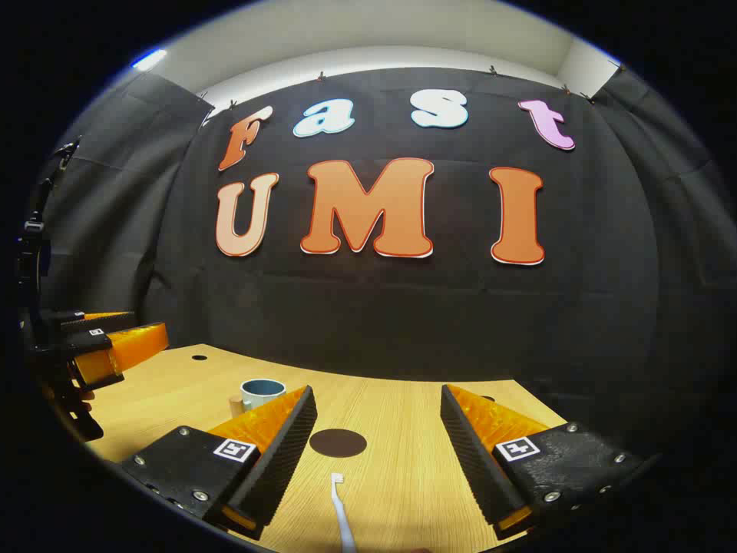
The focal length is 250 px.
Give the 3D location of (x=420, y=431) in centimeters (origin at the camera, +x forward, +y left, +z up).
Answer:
(34.7, -8.9, -30.8)

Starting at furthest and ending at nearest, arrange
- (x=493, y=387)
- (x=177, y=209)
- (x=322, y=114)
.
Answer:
(x=177, y=209), (x=322, y=114), (x=493, y=387)

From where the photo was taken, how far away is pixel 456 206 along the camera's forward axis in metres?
0.570

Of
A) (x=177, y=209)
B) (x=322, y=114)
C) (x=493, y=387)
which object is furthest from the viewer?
(x=177, y=209)

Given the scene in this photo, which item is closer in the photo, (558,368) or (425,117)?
(558,368)

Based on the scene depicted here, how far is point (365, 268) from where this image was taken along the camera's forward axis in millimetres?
637

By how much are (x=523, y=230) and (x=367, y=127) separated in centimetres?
57.0

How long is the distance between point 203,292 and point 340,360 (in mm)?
611

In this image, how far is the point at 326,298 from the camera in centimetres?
66.8

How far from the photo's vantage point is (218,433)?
0.074m

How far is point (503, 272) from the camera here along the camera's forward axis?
21.44 inches

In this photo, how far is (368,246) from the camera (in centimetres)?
63.3

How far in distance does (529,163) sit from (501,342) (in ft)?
1.863

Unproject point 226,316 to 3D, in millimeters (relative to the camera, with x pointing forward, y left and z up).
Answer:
(764, 509, -158)

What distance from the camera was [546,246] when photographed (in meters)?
0.510

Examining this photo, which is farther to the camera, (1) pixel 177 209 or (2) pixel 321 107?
(1) pixel 177 209

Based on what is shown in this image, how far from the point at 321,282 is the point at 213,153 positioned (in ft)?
2.857

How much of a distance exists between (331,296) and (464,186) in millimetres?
489

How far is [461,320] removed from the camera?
57.8 centimetres

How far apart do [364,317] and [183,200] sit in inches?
38.66

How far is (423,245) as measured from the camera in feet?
1.947

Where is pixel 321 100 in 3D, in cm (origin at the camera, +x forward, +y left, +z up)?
(69.0, 18.6, 75.9)
